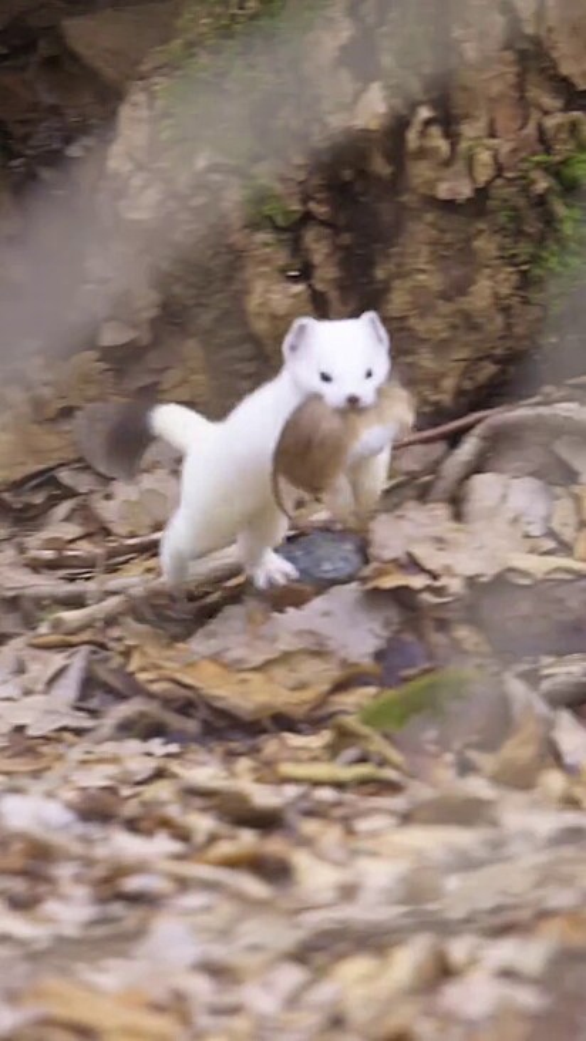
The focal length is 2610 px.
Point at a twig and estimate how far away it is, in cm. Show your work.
Position in the image: (125, 593)
Endpoints: (46, 622), (239, 565)
Span in the image = sqrt((239 - 46)**2 + (622 - 565)**2) = 201 px
Physical span ~ 9.3 cm
Distance = focal length * physical span / span in the image = 2610 * 9.3 / 201 = 120.8 cm
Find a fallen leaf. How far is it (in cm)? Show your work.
Position in the image: (300, 629)
Endpoints: (189, 644), (398, 616)
Span in the image = sqrt((398 - 189)**2 + (644 - 616)**2) = 211 px
Physical span ~ 8.9 cm
Distance = focal length * physical span / span in the image = 2610 * 8.9 / 211 = 110.1 cm
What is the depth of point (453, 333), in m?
1.280
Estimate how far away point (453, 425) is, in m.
1.259
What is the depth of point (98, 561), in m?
1.283
